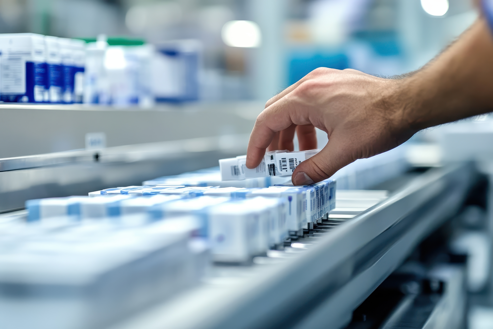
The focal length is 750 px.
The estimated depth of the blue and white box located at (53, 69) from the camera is 1.35 metres.
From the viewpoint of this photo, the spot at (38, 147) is 1.29 metres away.
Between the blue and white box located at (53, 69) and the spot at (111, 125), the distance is 0.21 metres.
